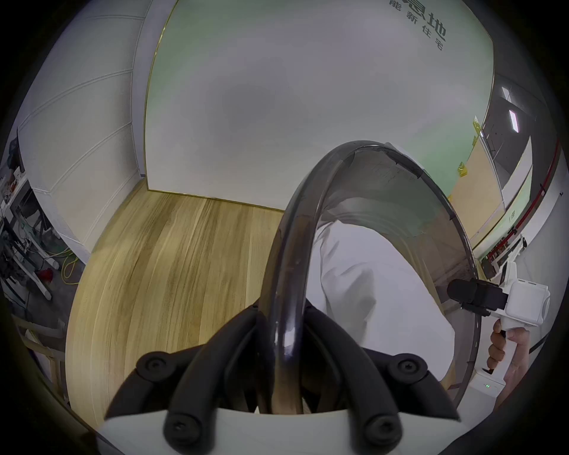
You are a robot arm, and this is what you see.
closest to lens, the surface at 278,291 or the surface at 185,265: the surface at 278,291
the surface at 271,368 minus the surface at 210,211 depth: -13.7 in
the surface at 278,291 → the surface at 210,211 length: 15.3 in
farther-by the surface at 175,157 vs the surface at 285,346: 10.9 in
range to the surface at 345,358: 1.8 in
